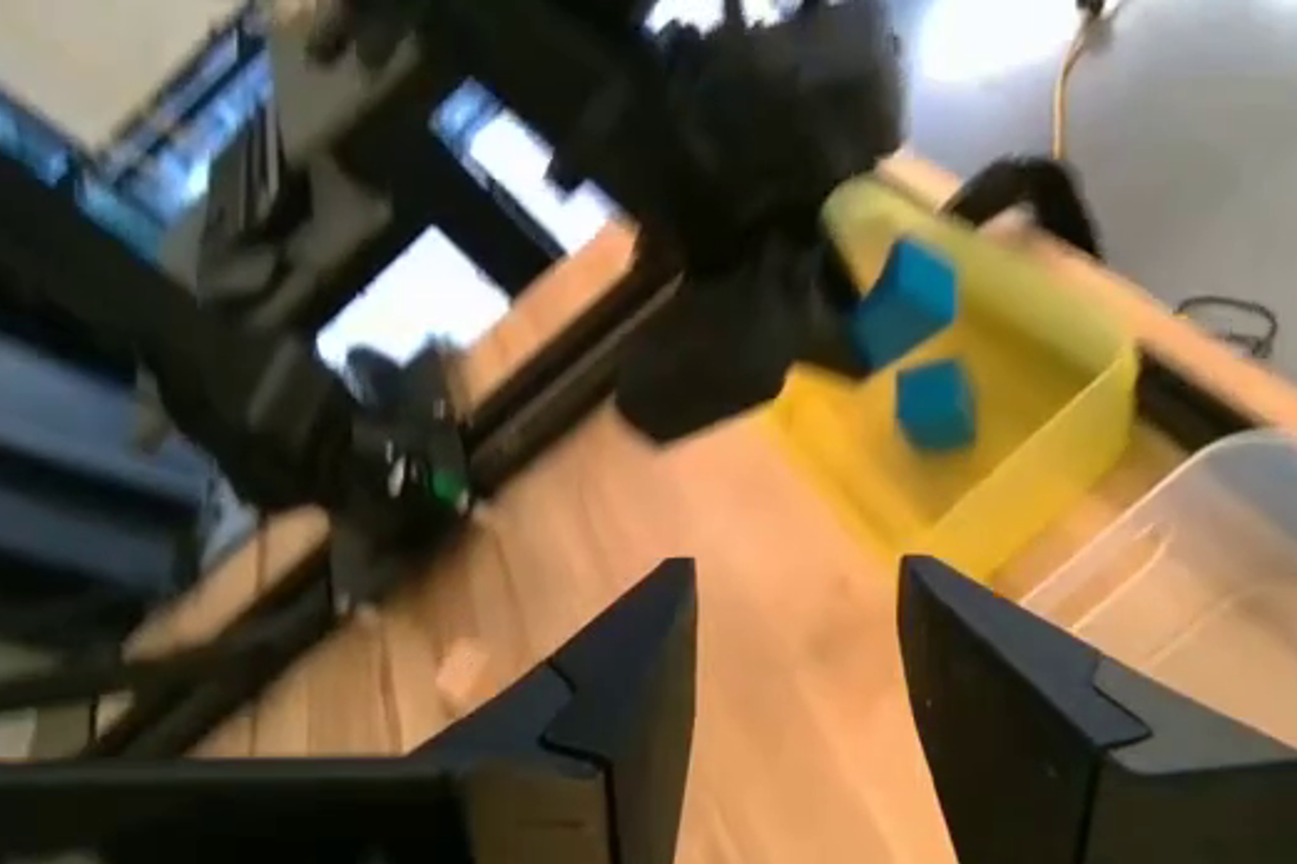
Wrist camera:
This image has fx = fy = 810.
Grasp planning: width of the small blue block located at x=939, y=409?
1.4 inches
